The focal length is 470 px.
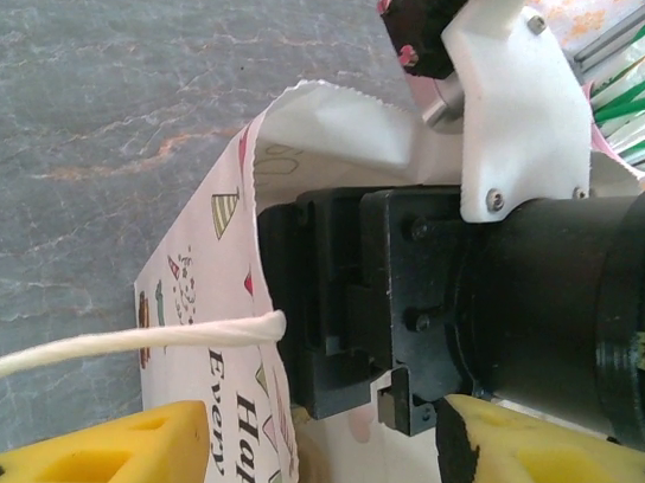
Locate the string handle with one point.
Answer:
[119, 348]

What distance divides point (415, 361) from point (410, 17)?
0.10m

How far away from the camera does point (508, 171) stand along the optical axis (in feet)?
0.40

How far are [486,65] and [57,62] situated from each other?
35.8 cm

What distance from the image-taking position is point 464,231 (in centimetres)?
12.2

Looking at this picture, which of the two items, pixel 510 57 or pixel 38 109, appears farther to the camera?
pixel 38 109

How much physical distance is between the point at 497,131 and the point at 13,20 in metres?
0.40

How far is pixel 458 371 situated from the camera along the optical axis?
0.12 meters

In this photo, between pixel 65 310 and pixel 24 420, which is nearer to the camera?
pixel 24 420

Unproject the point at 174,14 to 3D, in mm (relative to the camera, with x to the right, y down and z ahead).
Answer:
(-136, -209, 427)

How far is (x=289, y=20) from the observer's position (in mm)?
494

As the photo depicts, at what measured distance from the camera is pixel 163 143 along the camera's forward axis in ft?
1.25

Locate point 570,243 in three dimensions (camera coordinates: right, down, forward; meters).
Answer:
(0.054, 0.000, 0.103)

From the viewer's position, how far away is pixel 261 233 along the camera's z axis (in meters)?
0.14

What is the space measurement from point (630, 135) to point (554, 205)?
1.128 feet

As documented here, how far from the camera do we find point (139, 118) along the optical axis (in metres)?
0.38

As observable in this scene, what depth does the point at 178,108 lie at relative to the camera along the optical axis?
1.305 ft

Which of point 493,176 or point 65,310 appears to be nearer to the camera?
point 493,176
